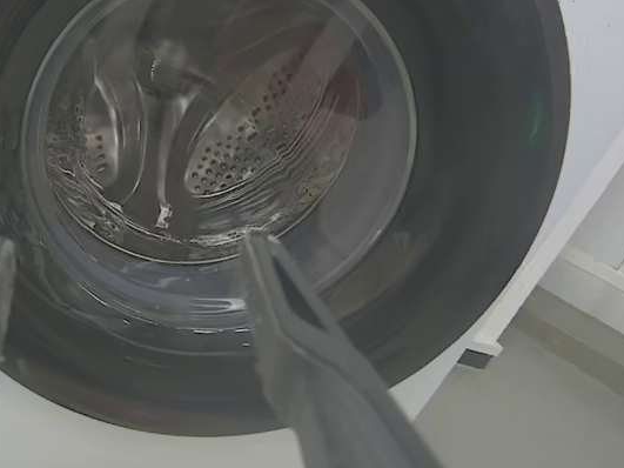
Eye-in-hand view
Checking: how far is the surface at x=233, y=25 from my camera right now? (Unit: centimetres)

42.8 centimeters.

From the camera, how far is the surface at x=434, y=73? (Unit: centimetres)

44.3 centimeters.

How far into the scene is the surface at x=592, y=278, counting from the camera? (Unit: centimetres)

190.4 centimeters.

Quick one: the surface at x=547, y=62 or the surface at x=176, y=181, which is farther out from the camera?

The surface at x=176, y=181.

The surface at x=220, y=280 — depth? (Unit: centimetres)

54.9 centimeters.

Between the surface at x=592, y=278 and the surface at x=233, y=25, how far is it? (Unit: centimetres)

171.3 centimeters.

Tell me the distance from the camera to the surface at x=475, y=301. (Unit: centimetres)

51.7 centimeters.

